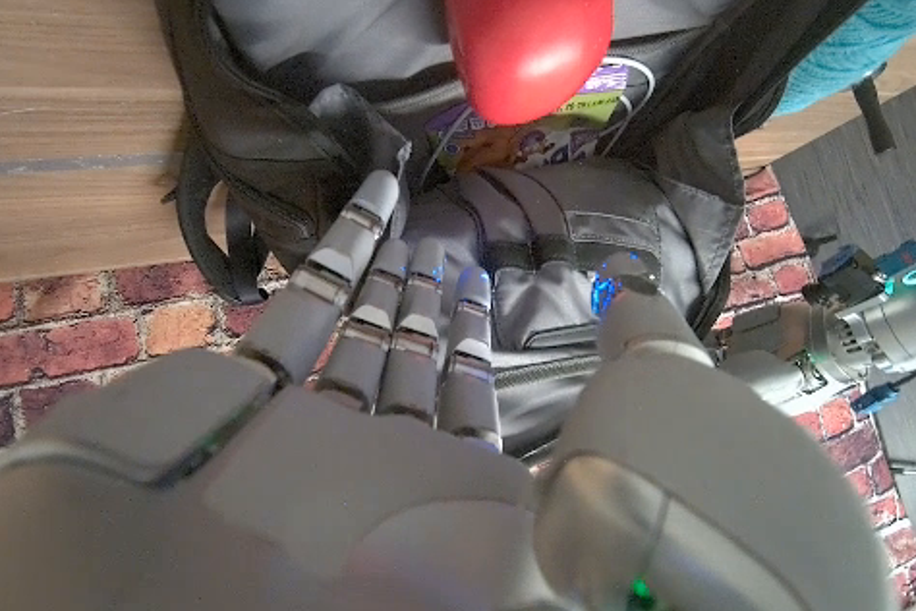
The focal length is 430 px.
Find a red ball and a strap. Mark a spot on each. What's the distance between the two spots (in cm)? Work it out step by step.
Red ball: at (528, 2), depth ≈ 17.3 cm
Strap: at (232, 271), depth ≈ 45.6 cm
Offset across the image ≈ 27.1 cm
Depth offset = 45.6 - 17.3 = 28.3 cm
Total distance = √(offset across the image² + depth offset²) = √(27.1² + 28.3²) = 39.2 cm
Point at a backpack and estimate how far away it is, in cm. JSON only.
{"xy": [306, 31], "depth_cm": 20.8}
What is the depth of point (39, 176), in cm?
36.2
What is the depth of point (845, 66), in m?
0.290
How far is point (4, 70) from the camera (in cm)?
26.3
